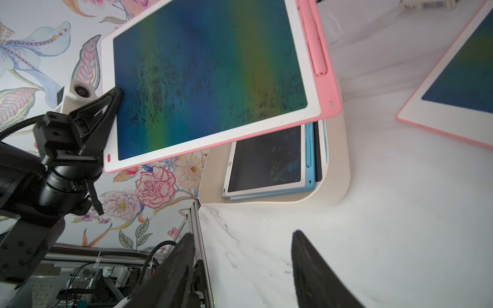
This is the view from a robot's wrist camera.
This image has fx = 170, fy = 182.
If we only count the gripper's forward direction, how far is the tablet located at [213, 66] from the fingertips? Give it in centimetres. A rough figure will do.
That'd be 13 centimetres.

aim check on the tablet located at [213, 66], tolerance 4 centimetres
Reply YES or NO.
NO

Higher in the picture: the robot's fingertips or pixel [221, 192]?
In the picture, pixel [221, 192] appears higher than the robot's fingertips.

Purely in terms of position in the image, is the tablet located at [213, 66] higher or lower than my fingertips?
In the image, the tablet located at [213, 66] appears higher than the fingertips.

